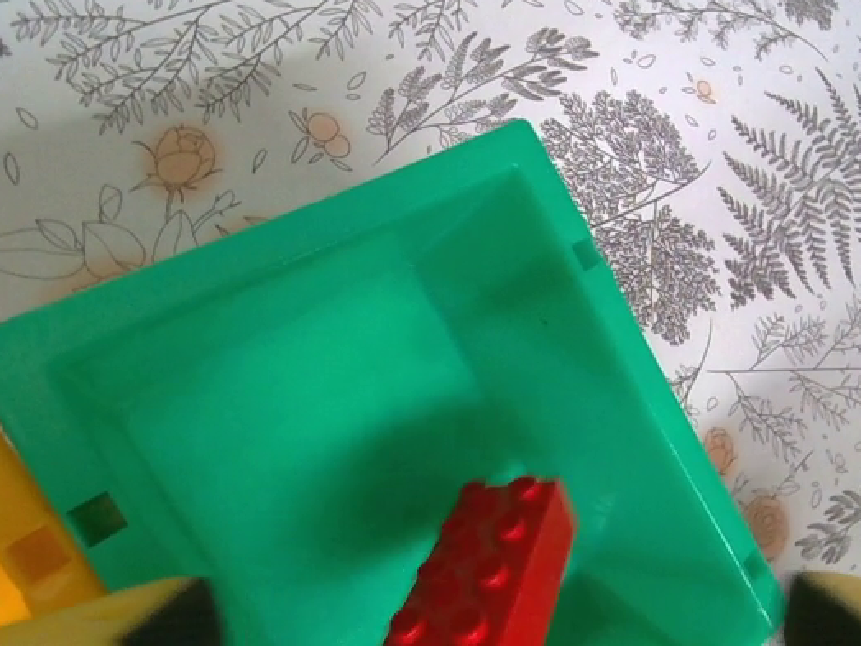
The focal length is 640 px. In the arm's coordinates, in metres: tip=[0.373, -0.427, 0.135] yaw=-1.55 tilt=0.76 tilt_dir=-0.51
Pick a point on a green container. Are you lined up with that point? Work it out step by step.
Green container: at (263, 411)
Going straight down, the gripper lands at: (339, 549)
Offset right in the picture: about -0.023 m
Offset up in the picture: about 0.040 m
Picture right, in the arm's axes = (cos(yaw), sin(yaw)) = (cos(-1.55), sin(-1.55)) = (0.021, -1.000)
Picture up, in the arm's axes = (-sin(yaw), cos(yaw)) = (1.000, 0.021)
Move = offset right * picture right + offset up * picture up = -0.023 * (0.021, -1.000) + 0.040 * (1.000, 0.021) = (0.040, 0.024) m
New position = tip + move = (0.373, -0.427) + (0.040, 0.024) = (0.413, -0.403) m
Length of the move = sqrt(0.040^2 + 0.024^2) = 0.047 m
Lined up (within 0.02 m)? 0.047 >= 0.02, so no
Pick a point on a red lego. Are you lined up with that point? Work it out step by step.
Red lego: at (469, 632)
Going straight down, the gripper lands at: (339, 549)
Offset right in the picture: about 0.015 m
Offset up in the picture: about -0.013 m
Picture right, in the arm's axes = (cos(yaw), sin(yaw)) = (cos(-1.55), sin(-1.55)) = (0.021, -1.000)
Picture up, in the arm's axes = (-sin(yaw), cos(yaw)) = (1.000, 0.021)
Move = offset right * picture right + offset up * picture up = 0.015 * (0.021, -1.000) + (-0.013) * (1.000, 0.021) = (-0.013, -0.015) m
New position = tip + move = (0.373, -0.427) + (-0.013, -0.015) = (0.360, -0.442) m
Length of the move = sqrt((-0.013)^2 + (-0.015)^2) = 0.01985 m
Lined up (within 0.02 m)? 0.01985 < 0.02, so yes
